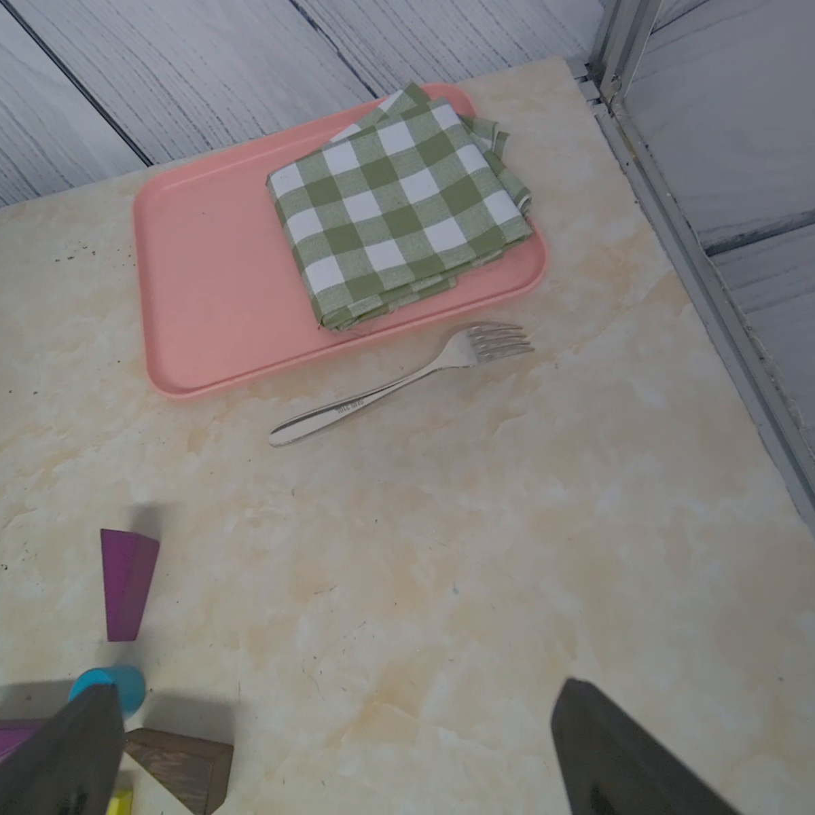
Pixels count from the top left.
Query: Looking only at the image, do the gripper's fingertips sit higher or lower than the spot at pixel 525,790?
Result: higher
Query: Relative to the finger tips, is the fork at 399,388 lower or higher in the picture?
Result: higher
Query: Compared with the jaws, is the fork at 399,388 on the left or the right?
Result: right
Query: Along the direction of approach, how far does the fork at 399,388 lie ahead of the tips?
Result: 9.3 in
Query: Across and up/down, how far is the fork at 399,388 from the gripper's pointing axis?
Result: 1.5 in right, 1.1 in down
